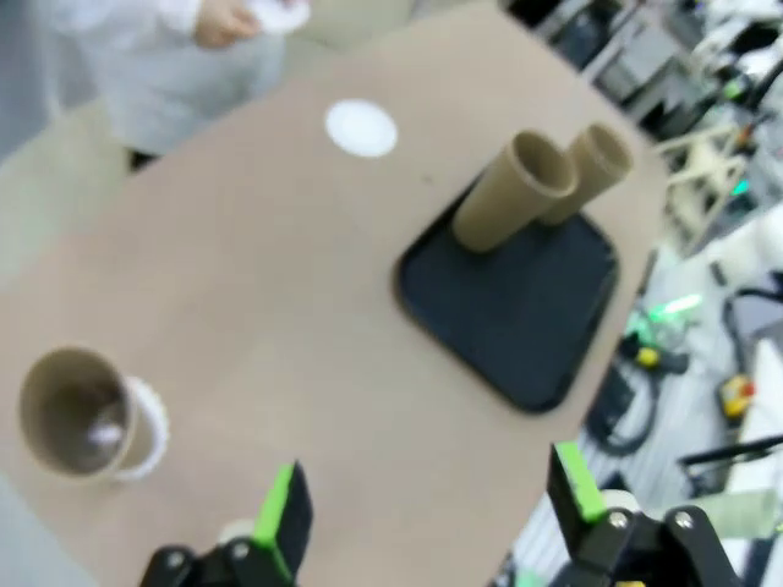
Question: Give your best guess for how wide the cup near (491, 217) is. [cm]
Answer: 7.3 centimetres

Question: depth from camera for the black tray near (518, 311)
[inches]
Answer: 21.6 inches

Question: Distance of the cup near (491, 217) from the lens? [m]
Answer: 0.493 metres

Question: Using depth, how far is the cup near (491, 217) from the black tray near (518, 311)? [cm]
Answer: 13.0 centimetres

